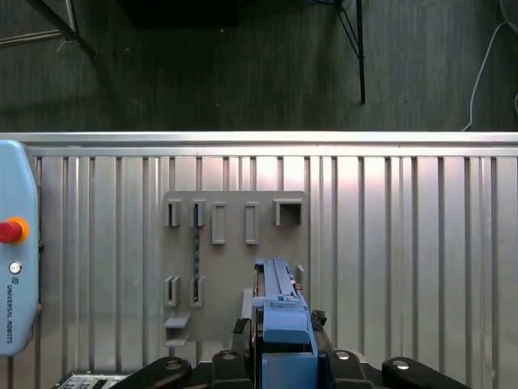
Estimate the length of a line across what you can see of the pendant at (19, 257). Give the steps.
True size ≈ 28.4 cm
Edges: (19, 143), (19, 352)
Size in the image = 352 − 143 = 209 px
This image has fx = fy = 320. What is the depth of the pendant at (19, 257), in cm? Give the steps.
Depth = focal length × true size / size in the image = 320 × 28.4 / 209 = 43.5 cm
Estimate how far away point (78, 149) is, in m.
0.47
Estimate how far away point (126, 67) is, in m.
1.29
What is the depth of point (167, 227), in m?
0.46
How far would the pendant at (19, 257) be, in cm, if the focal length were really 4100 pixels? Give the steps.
Depth = focal length × true size / size in the image = 4100 × 28.4 / 209 = 557.1 cm
